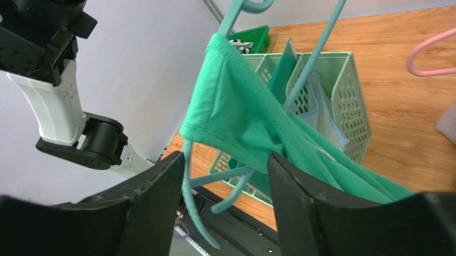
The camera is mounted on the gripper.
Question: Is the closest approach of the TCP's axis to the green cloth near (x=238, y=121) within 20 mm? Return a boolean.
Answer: False

